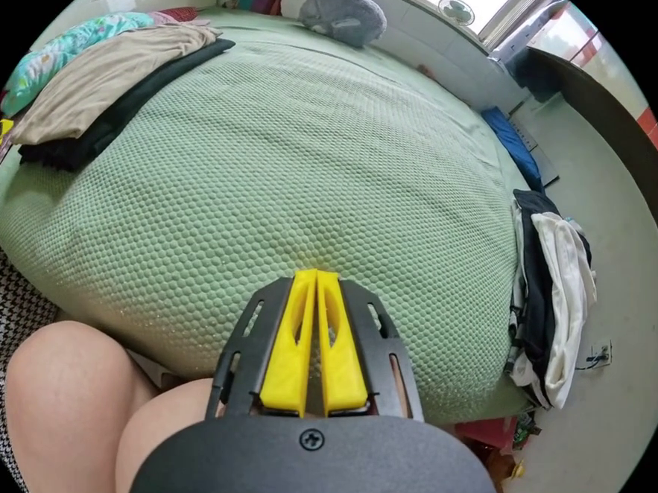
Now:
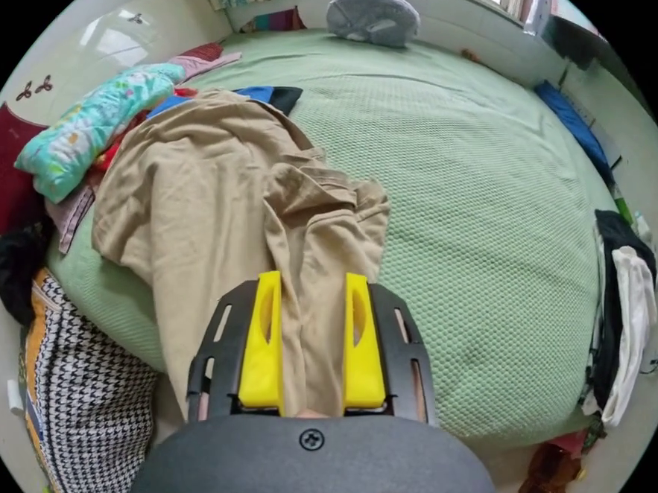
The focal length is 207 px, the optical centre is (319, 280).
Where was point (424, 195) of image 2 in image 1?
[304, 116]
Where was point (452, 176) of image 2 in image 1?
[343, 112]
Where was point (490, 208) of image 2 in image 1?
[378, 140]
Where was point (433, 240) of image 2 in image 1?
[299, 145]
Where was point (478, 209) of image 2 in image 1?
[362, 137]
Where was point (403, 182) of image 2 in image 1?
[287, 104]
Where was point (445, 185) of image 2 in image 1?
[331, 115]
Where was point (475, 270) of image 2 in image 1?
[345, 176]
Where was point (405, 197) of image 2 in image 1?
[283, 113]
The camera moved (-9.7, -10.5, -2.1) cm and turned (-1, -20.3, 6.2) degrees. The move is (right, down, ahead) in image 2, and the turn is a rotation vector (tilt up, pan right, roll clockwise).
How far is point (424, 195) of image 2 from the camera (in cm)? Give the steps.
Match in image 1: (304, 116)
Lens distortion: too large to triangulate
Depth by eye ≈ 22.9 cm
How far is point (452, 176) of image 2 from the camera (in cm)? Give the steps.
Match in image 1: (343, 112)
Lens distortion: too large to triangulate
Depth by eye ≈ 23.4 cm
